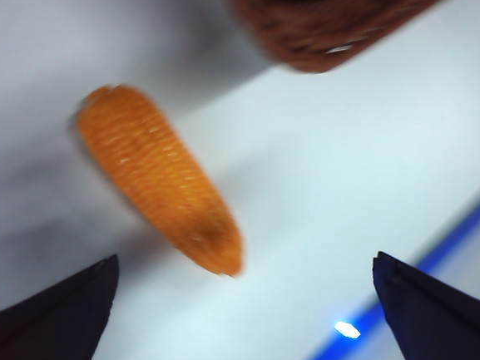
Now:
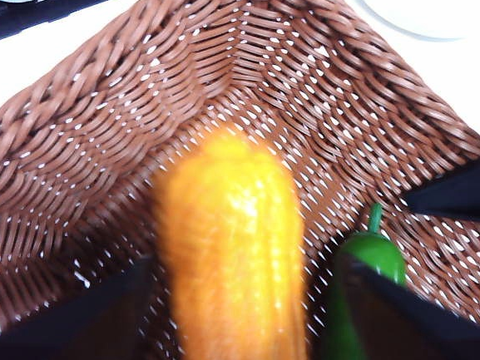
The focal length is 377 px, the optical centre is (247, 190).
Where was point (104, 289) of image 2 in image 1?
on the gripper
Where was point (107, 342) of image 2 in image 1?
on the gripper
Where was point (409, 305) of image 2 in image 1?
on the gripper
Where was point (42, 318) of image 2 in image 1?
on the gripper
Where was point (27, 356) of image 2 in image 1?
on the gripper
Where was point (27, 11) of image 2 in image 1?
out of view
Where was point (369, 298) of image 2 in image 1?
on the gripper
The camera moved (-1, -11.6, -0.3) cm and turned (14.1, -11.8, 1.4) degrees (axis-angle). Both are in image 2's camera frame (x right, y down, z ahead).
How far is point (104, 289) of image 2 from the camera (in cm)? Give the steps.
In image 1: it moves with the camera, so can't triangulate
Estimated depth ~ 10.6 cm
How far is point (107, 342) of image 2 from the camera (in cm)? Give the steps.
In image 1: it moves with the camera, so can't triangulate
Estimated depth ~ 10.9 cm
